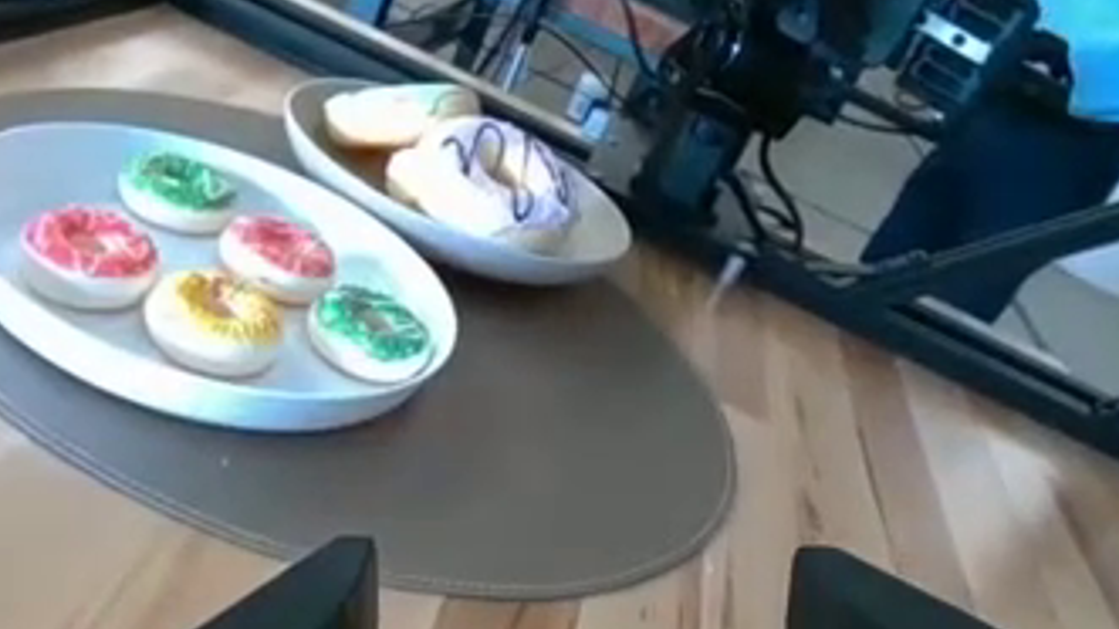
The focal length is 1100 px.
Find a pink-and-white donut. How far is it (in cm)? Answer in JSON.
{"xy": [89, 248], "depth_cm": 40.0}
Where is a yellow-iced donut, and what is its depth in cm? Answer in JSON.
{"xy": [211, 316], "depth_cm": 40.1}
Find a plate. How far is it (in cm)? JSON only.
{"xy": [38, 167], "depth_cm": 44.8}
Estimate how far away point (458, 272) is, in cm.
57.3
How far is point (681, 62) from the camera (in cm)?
72.0
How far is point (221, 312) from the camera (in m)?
0.405
